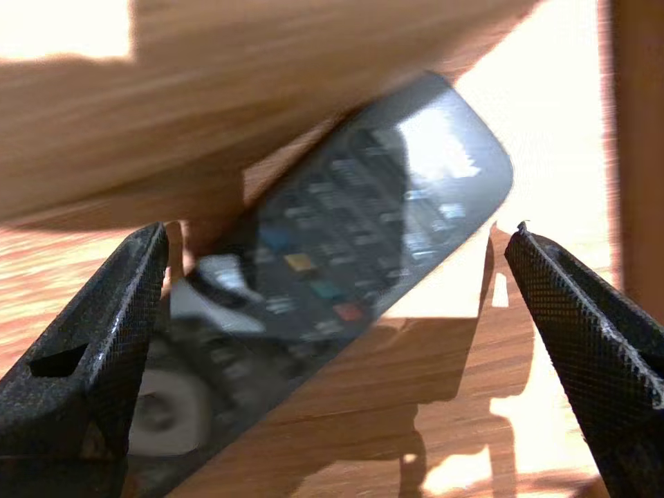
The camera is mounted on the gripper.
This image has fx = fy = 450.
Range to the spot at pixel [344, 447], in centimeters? 14.9 cm.
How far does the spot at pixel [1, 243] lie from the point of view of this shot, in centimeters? 12.8 cm.
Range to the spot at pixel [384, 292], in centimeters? 11.8 cm.
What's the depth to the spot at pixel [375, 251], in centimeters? 11.7 cm.
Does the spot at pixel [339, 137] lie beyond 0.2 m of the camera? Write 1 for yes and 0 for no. 0
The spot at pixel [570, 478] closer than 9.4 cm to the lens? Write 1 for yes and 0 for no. 0
